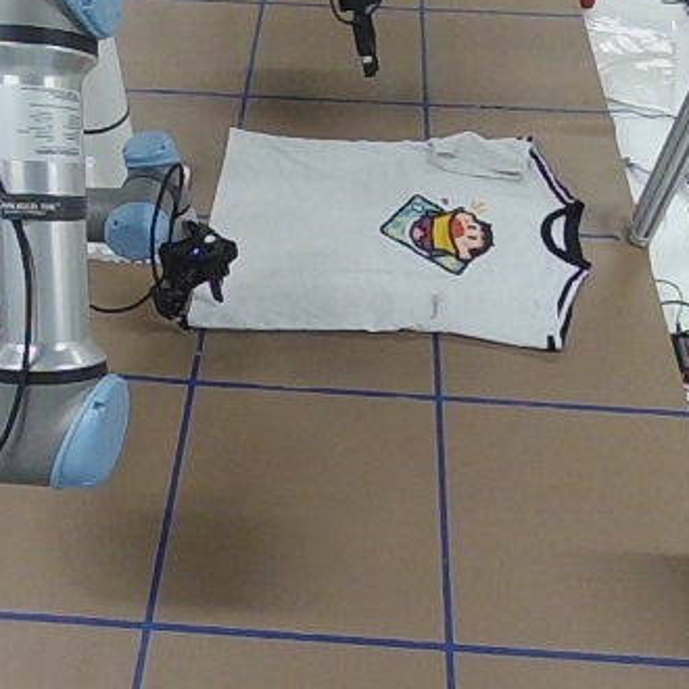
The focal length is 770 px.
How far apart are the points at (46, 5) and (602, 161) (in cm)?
127.5
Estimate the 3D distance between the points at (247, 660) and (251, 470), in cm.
28.3
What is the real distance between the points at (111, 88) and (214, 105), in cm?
49.5
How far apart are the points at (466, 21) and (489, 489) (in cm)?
131.4
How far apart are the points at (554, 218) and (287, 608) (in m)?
0.919
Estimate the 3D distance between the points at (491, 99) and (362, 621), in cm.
123.9
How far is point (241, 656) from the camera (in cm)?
99.8
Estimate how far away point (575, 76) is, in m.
1.773
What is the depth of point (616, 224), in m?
1.462
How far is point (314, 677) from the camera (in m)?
0.983
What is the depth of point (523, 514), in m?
1.120
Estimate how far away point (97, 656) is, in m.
1.001
